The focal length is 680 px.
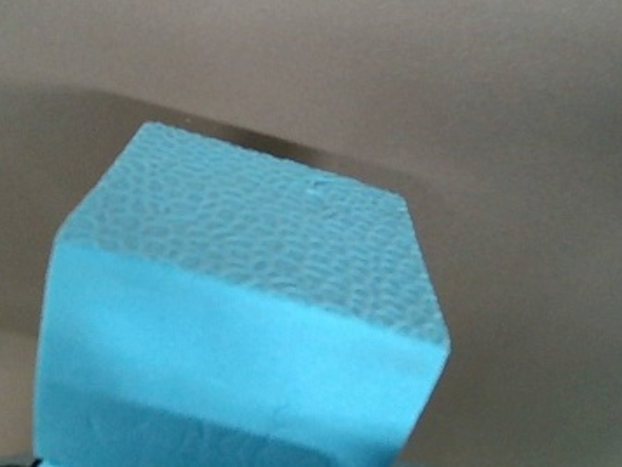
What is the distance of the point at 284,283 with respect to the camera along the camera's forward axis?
0.324ft

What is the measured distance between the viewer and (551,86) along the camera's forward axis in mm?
175

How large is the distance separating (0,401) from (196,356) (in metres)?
0.145

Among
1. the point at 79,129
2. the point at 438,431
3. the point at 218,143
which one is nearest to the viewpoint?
the point at 218,143

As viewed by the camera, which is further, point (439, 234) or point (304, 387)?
point (439, 234)

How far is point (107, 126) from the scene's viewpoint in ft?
0.557

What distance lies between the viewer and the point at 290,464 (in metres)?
0.107

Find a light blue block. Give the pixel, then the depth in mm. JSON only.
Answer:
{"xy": [239, 359], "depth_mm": 98}

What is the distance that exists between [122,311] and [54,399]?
0.069ft

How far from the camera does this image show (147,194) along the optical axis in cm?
11.3

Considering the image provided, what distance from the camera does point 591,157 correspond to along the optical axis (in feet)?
0.609

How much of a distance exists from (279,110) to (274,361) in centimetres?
8.8

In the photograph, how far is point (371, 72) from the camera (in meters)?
0.168

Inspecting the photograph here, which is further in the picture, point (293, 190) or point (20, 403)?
point (20, 403)

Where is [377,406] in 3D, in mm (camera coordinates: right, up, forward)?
(10, -25, 102)

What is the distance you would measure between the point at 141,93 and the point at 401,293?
93 mm

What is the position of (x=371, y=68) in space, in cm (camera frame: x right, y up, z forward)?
(1.5, 4.1, 16.8)

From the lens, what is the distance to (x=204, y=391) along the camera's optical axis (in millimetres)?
100
